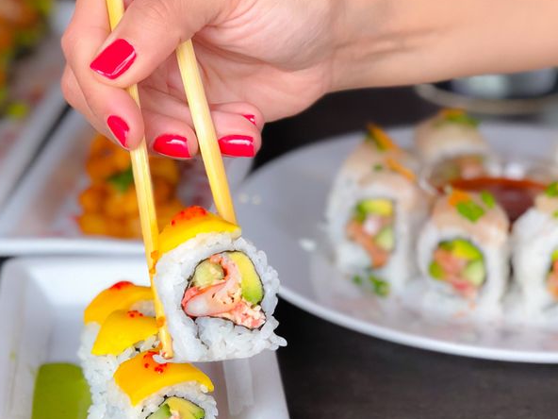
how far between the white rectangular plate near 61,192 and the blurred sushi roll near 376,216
That's roughly 16 centimetres.
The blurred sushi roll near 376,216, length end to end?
Looks like 6 centimetres.
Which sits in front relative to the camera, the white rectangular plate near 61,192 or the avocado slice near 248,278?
Looks like the avocado slice.
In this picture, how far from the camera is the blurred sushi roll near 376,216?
Approximately 64 centimetres.
